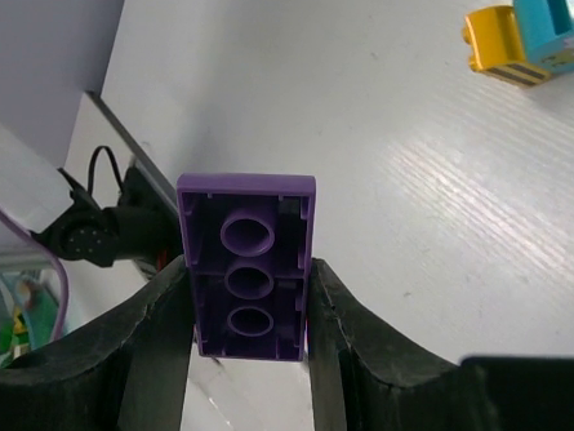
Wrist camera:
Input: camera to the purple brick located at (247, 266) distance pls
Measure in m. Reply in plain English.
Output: Along the camera's viewing axis, the purple brick located at (247, 266) is 0.125m out.
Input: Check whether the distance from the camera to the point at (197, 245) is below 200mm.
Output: yes
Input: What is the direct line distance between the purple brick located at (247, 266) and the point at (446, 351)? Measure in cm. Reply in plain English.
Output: The Euclidean distance from the purple brick located at (247, 266) to the point at (446, 351) measures 26.1cm.
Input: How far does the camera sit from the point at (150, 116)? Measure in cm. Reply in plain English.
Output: The z-distance from the camera to the point at (150, 116) is 62.6cm.
